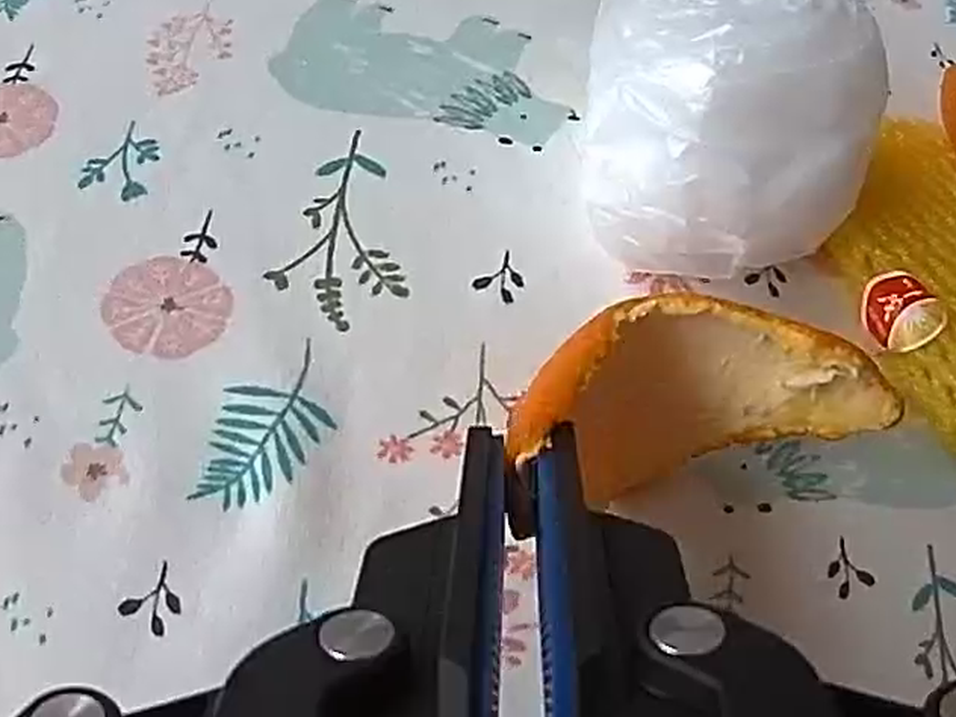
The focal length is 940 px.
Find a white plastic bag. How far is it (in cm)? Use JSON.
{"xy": [734, 77], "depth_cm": 15.5}
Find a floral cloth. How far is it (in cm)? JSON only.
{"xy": [86, 227], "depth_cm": 16.0}
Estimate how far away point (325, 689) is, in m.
0.067
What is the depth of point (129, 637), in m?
0.119
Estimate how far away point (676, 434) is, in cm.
14.2
